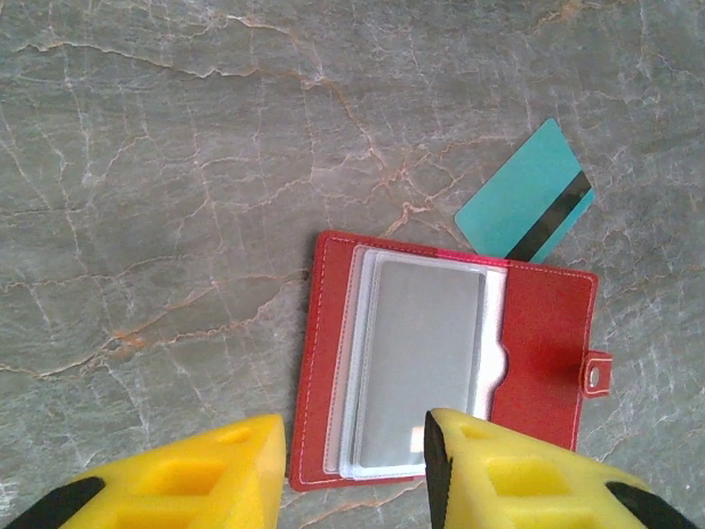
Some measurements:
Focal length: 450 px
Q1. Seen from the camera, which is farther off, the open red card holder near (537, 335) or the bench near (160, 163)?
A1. the open red card holder

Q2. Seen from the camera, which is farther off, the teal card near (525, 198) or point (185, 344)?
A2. the teal card near (525, 198)

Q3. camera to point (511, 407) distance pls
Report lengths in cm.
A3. ~22.2 cm

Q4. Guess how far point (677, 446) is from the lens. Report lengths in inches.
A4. ~11.4 in

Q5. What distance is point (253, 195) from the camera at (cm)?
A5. ~17.3 cm

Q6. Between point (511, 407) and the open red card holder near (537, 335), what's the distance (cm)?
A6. ~3.8 cm

